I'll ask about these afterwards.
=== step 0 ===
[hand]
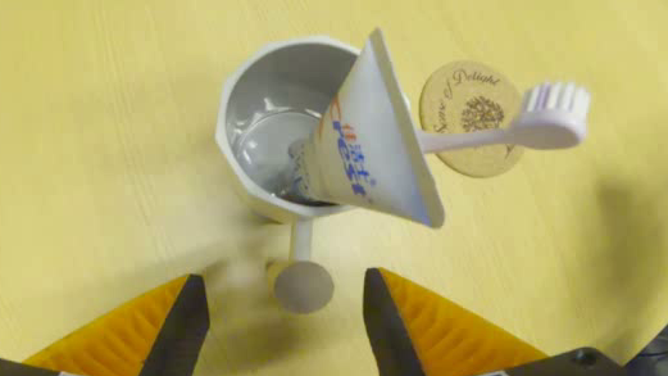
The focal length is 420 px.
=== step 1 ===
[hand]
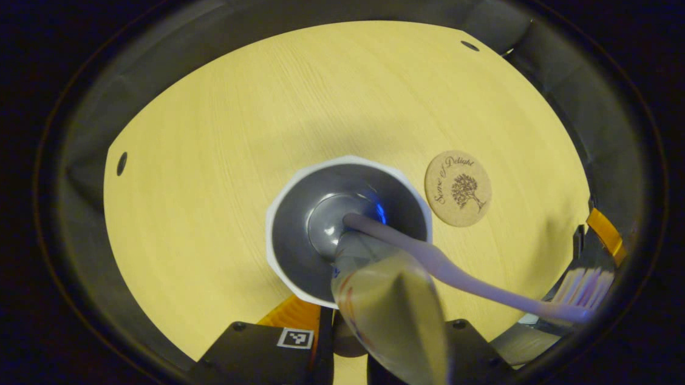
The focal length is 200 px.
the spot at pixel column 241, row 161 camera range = 20.8 cm.
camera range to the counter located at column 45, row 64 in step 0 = 23.8 cm.
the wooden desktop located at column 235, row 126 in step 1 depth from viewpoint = 21.4 cm.
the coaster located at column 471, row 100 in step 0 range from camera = 29.1 cm.
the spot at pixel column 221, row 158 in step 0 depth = 25.5 cm.
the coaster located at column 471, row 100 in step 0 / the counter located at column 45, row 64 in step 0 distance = 32.6 cm.
